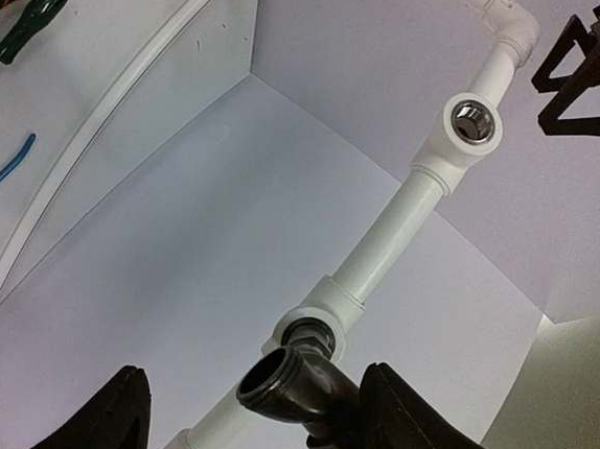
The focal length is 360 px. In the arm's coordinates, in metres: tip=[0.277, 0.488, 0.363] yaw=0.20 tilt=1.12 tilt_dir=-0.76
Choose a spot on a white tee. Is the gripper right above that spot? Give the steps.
White tee: at (341, 302)
Where the gripper would land: (255, 386)
Gap right in the picture: about 0.048 m
Gap up in the picture: about -0.090 m (measured parallel to the ground, though from here the point appears above the landing spot)
Picture right, in the arm's axes = (cos(yaw), sin(yaw)) = (cos(0.20), sin(0.20)) = (0.980, 0.199)
Picture up, in the arm's axes = (-sin(yaw), cos(yaw)) = (-0.199, 0.980)
Move = gap right * picture right + gap up * picture up = 0.048 * (0.980, 0.199) + (-0.090) * (-0.199, 0.980) = (0.065, -0.079) m
New position = tip + move = (0.277, 0.488) + (0.065, -0.079) = (0.342, 0.409) m
Distance to move = sqrt(0.065^2 + (-0.079)^2) = 0.102 m
Lined up (within 0.02 m)? 0.102 >= 0.02, so no
